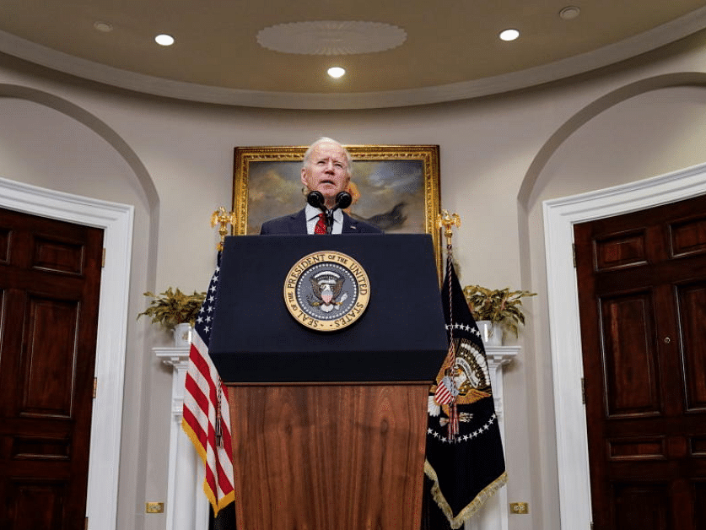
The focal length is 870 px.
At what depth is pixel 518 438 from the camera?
536 cm

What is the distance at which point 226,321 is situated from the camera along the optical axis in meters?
2.14

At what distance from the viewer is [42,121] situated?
5652 millimetres

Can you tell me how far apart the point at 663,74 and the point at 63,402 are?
4189 millimetres

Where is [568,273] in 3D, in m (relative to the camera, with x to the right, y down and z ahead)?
(1.38, 0.05, 5.61)

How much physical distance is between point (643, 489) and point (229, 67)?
365cm

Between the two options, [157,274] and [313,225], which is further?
[157,274]

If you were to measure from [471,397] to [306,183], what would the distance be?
2.30 meters

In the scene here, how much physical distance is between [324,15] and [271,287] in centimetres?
331

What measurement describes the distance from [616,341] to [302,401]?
3668mm

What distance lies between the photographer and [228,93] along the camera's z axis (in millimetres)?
6017

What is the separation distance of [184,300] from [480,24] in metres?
2.46

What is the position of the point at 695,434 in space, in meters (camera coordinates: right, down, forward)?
(1.91, 0.94, 4.89)

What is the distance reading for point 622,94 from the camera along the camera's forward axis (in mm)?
5597

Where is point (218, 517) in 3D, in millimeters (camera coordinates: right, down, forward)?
(-741, 1386, 4751)

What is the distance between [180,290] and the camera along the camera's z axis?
18.3 feet

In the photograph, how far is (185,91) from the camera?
5.94 metres

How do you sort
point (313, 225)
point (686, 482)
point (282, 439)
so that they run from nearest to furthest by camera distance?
point (282, 439) < point (313, 225) < point (686, 482)

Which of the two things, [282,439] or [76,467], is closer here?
[282,439]

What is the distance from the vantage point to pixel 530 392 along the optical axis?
549 centimetres

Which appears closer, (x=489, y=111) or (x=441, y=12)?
(x=441, y=12)

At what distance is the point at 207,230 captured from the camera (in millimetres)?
5850

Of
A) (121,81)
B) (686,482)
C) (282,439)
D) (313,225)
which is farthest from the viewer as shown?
(121,81)
